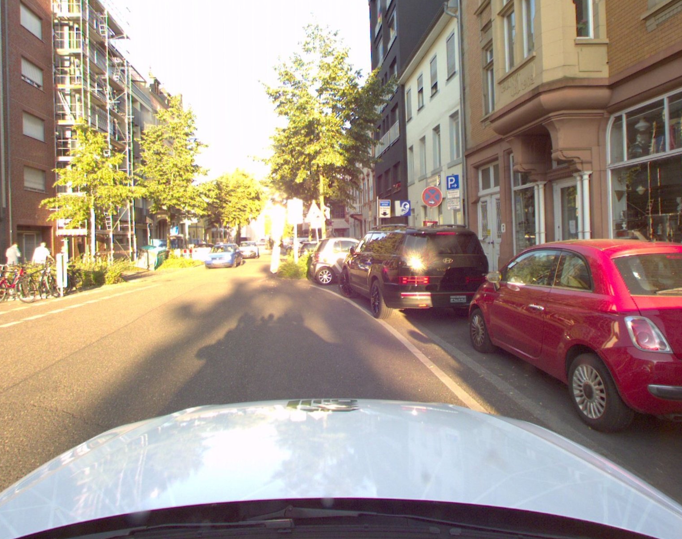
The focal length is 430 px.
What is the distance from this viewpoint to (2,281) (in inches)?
466

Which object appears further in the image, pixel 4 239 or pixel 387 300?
pixel 4 239

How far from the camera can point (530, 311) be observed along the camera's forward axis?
455 centimetres

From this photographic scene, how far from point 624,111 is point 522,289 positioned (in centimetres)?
641

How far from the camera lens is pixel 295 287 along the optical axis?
13224 millimetres

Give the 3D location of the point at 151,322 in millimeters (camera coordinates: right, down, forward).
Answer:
(-3546, 963, 7983)

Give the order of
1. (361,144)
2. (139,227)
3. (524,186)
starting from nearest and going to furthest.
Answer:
(524,186) < (361,144) < (139,227)

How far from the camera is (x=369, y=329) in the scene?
7228mm

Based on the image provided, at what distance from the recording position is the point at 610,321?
3537 mm

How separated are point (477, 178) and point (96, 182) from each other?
14680 millimetres

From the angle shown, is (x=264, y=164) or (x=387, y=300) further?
(x=264, y=164)

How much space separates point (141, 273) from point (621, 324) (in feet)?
76.0

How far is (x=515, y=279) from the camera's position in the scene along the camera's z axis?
508cm

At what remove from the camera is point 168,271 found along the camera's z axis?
78.2ft

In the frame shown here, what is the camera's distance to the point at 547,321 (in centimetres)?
424

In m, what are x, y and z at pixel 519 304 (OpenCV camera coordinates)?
(1.89, 0.36, 4.77)

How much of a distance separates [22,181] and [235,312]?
18893 millimetres

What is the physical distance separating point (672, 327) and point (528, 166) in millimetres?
8478

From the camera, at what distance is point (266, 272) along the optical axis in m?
20.6

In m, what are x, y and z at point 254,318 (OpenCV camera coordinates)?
(-1.64, 0.90, 8.16)

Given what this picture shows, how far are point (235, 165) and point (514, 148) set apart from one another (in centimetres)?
6652

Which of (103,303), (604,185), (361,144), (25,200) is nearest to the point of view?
(604,185)
